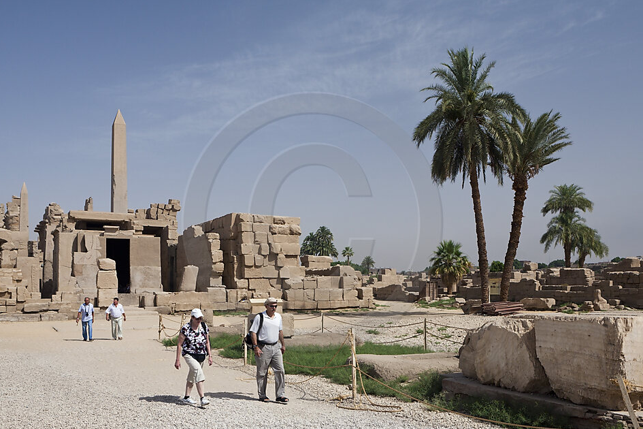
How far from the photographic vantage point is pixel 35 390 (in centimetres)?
749

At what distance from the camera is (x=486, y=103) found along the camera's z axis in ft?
68.4

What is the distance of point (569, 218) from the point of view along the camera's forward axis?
3648cm

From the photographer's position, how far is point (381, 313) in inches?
840

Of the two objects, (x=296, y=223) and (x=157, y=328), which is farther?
(x=296, y=223)

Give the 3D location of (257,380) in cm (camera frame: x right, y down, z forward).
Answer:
(-82, 212, 722)

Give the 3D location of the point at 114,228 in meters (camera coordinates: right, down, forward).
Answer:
(-8.08, 0.55, 21.95)

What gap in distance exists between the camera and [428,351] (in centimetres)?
1123

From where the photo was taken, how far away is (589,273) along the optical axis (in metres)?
26.5

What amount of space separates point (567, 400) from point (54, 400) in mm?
5971

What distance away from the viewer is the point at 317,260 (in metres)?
27.6

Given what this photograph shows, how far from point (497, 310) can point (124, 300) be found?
12.8 m

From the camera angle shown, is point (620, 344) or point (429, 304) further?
point (429, 304)

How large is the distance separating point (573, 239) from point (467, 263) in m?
7.15

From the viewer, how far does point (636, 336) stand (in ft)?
18.5

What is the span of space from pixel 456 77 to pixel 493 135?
106 inches

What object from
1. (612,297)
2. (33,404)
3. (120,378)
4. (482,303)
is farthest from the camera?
(612,297)

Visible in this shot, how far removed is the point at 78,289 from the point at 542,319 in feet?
55.5

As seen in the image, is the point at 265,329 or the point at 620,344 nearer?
the point at 620,344

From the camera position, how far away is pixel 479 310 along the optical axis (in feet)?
65.7

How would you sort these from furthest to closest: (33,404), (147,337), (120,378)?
1. (147,337)
2. (120,378)
3. (33,404)

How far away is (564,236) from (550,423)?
3265cm

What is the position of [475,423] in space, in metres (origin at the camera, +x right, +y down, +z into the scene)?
(1.67, 2.25, 6.13)
